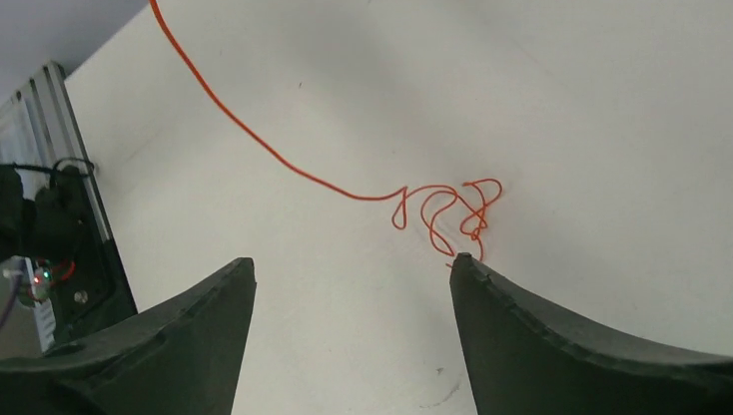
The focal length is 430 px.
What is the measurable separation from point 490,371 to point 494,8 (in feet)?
1.225

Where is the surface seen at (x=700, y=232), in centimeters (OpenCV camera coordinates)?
(22.3, 1.7, 29.1)

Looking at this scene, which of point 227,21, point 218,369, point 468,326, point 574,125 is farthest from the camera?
point 227,21

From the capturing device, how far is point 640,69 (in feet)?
1.104

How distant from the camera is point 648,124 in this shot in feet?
1.058

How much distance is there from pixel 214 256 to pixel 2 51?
479 millimetres

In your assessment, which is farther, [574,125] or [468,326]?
[574,125]

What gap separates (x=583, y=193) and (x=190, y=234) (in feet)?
1.198

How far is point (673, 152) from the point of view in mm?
311

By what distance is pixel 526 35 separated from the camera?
0.378m

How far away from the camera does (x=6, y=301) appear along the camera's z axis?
1.598ft

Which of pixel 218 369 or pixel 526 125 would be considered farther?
pixel 526 125

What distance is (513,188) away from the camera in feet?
1.123

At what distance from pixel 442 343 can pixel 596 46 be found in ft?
0.881

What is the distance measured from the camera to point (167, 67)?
0.532 m

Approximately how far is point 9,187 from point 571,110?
52.5 centimetres

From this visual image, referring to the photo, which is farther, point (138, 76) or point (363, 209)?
point (138, 76)

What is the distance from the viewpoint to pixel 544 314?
3.64 inches

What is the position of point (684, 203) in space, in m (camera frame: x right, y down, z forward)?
(0.219, -0.003, 0.300)

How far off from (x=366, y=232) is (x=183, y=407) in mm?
290

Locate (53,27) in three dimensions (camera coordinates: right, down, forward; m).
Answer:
(-0.447, -0.257, 0.602)

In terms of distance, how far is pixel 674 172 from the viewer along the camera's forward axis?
0.308 meters

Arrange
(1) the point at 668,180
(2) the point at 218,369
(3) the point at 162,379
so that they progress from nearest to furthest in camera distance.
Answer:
(3) the point at 162,379, (2) the point at 218,369, (1) the point at 668,180
